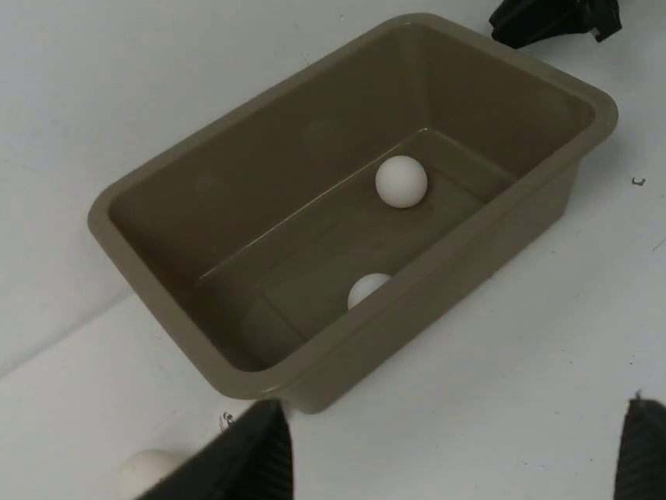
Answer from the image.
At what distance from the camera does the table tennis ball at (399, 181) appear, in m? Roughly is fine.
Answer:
0.54 m
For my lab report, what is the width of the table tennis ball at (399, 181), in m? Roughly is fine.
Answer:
0.04 m
